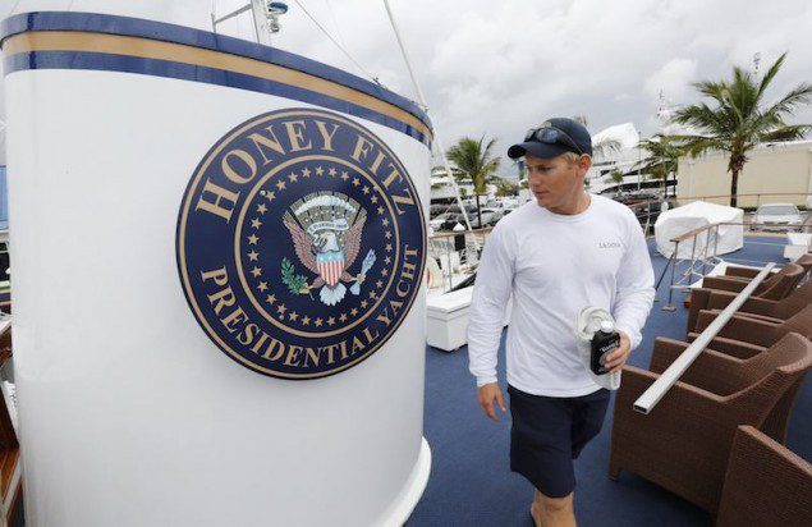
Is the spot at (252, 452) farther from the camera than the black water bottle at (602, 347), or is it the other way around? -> The black water bottle at (602, 347) is the farther one.
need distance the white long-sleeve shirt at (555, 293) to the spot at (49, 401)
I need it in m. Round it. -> About 1.30 m apart.
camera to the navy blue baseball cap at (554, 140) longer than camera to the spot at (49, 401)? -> Yes.
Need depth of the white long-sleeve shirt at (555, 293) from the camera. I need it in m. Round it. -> The white long-sleeve shirt at (555, 293) sits about 1.59 m away.
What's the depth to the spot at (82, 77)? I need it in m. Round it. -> About 0.91 m from the camera.
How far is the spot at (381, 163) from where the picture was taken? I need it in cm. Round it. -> It's 118 cm away.
